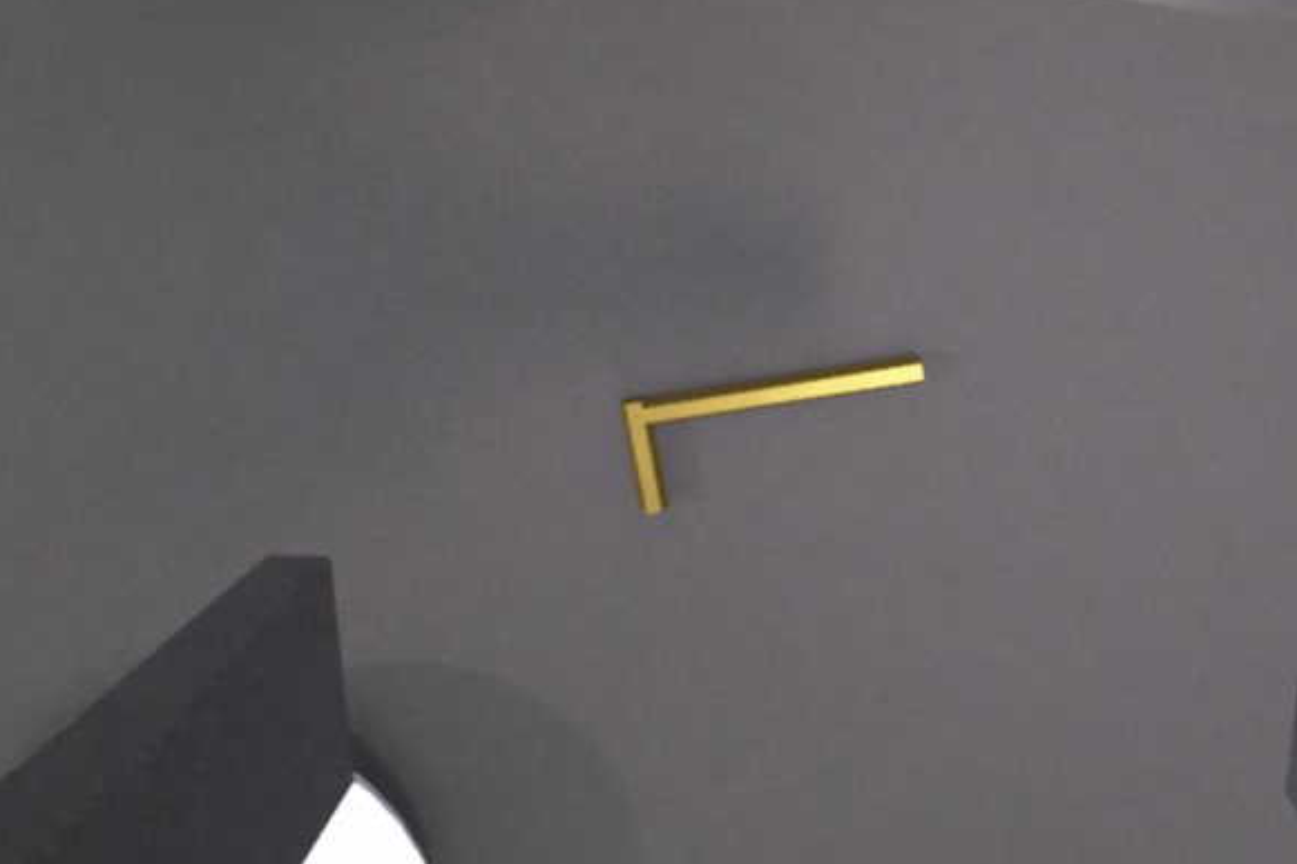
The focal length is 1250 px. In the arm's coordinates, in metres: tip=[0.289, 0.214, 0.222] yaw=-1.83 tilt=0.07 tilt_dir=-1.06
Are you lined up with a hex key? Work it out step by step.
Hex key: pixel (744, 400)
Where the gripper would land: (790, 303)
Error right in the image ≈ -0.010 m
Error up in the image ≈ -0.020 m
Image right, in the arm's axes = (cos(yaw), sin(yaw)) = (cos(-1.83), sin(-1.83)) = (-0.256, -0.967)
Image up, in the arm's axes = (-sin(yaw), cos(yaw)) = (0.967, -0.256)
Move = error right · image right + error up · image up = -0.010 · (-0.256, -0.967) + (-0.020) · (0.967, -0.256) = (-0.017, 0.015) m
Target = tip + move = (0.289, 0.214) + (-0.017, 0.015) = (0.272, 0.229) m
Distance to move = √((-0.017)² + 0.015²) = 0.023 m
Lined up (within 0.02 m)? 0.023 ≥ 0.02, so no
